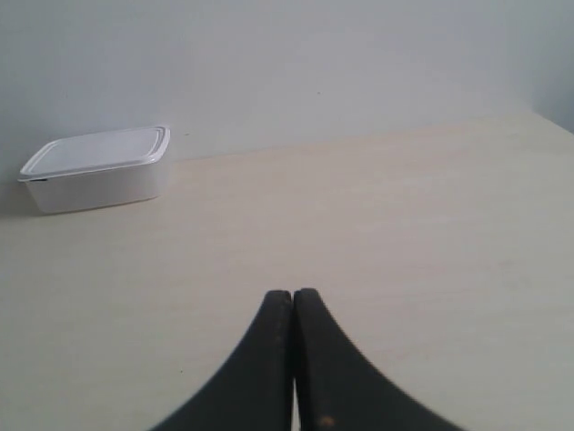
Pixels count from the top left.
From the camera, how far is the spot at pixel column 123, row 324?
about 40.9 cm
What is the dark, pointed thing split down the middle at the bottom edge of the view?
It looks like the pair of closed jaws of the gripper that the camera is mounted on.
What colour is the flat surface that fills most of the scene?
It is a pale beige, a bit like light wood.
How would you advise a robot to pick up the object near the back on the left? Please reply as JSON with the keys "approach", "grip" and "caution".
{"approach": "Open the jaws and move in slowly from above, keeping clear of the wall behind it", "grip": "Hold it gently by an edge or rim if it is too wide to grasp across", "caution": "Keep it level, since the top might be loose and the contents can't be seen"}
